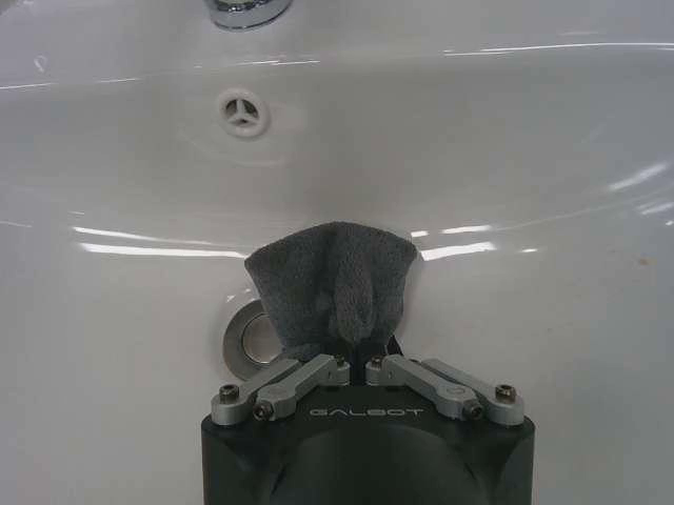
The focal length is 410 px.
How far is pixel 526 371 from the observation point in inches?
8.35

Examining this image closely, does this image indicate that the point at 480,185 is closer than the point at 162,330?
Yes

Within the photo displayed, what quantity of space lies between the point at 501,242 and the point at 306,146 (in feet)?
0.406

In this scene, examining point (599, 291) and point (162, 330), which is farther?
point (162, 330)

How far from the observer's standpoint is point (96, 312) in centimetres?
28.3

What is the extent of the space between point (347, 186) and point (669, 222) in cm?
17.7

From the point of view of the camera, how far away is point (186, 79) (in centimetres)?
21.8

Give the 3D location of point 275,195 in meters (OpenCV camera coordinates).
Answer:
(-0.035, -0.038, 0.258)

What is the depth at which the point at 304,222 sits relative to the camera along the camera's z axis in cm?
26.7

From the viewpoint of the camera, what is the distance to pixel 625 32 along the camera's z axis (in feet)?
0.593

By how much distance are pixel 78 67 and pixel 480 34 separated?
21.5 centimetres

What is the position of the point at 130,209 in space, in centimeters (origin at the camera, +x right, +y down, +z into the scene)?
(-13.4, -3.0, 27.3)

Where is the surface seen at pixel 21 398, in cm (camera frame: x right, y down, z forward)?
(-20.2, 9.4, 26.5)

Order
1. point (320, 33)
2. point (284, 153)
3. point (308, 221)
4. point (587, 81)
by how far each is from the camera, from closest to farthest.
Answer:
point (587, 81) → point (320, 33) → point (284, 153) → point (308, 221)

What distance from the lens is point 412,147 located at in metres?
0.225

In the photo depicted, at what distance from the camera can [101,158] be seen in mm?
254

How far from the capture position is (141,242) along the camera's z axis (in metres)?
0.284

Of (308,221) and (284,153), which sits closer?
(284,153)

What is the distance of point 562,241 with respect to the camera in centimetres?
22.6

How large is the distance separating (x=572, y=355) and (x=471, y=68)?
0.153 metres

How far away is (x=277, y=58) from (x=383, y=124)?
0.064 meters

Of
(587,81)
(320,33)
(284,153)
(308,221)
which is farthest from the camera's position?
(308,221)

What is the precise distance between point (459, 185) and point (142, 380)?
0.229 m
